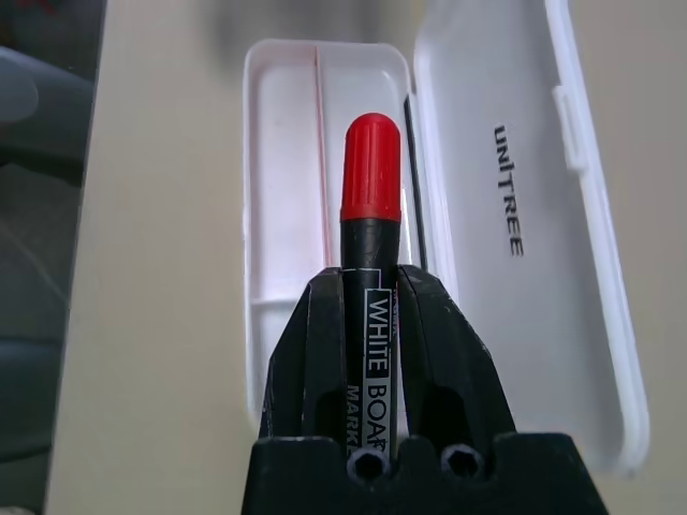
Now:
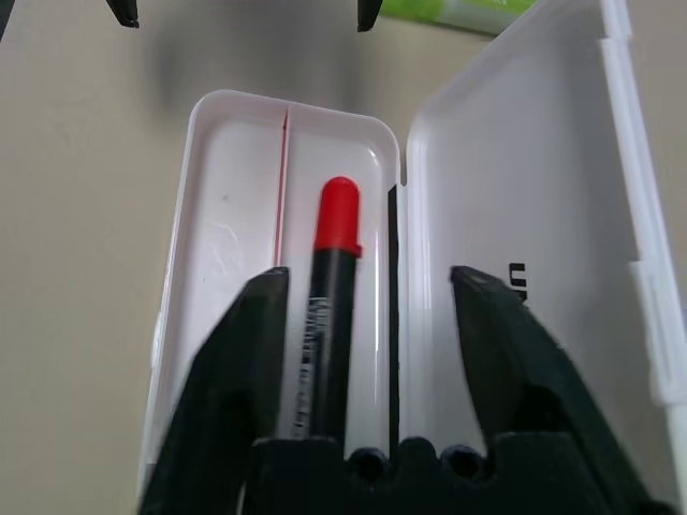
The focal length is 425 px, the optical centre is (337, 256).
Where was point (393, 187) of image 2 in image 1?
[406, 96]
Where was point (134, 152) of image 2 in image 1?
[206, 101]
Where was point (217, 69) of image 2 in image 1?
[256, 26]
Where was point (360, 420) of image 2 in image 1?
hidden
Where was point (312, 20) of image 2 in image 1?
out of view
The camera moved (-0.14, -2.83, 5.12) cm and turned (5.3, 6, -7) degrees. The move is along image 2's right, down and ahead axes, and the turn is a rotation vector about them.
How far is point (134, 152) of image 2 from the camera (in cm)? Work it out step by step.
In image 1: (206, 101)
Lens distortion: small
Corrected for the turn = (206, 101) rotated by (-5.3, -6, 7) degrees = (178, 122)
Parallax in x = 178 - 134 = 44 px
Pixels from centre = 178 - 337 = -159 px
Depth = (focal length * move right - pixels from centre * move ahead) / parallax = (425 * (-0.14) - (-159) * 5.12) / 44 = (-59.5 - (-814.08)) / 44 = 754.58 / 44 = 17.1 cm
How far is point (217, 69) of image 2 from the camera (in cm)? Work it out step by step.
In image 1: (256, 26)
Lens distortion: small
Corrected for the turn = (256, 26) rotated by (-5.3, -6, 7) degrees = (240, 60)
Parallax in x = 240 - 217 = 23 px
Pixels from centre = 240 - 337 = -97 px
Depth = (focal length * move right - pixels from centre * move ahead) / parallax = (425 * (-0.14) - (-97) * 5.12) / 23 = (-59.5 - (-496.64)) / 23 = 437.14 / 23 = 19.0 cm
